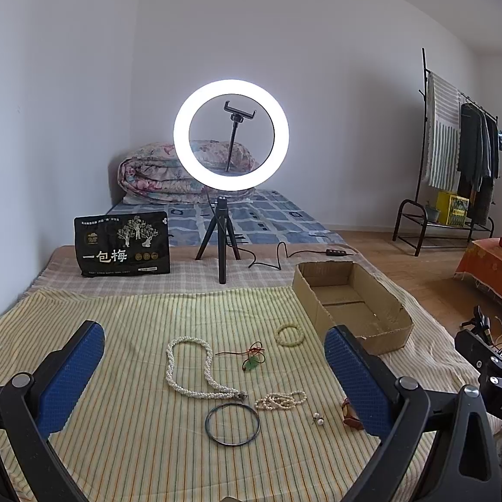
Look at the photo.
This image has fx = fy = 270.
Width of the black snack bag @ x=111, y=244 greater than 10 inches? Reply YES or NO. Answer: NO
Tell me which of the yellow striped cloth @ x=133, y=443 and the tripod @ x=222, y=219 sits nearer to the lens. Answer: The yellow striped cloth, I think.
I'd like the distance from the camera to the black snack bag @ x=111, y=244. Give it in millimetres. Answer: Maybe 610 millimetres.
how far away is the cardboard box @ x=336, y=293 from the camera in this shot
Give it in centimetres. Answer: I'd say 56.4 centimetres.
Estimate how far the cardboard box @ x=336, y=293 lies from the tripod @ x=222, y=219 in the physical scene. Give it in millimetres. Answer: About 326 millimetres apart.
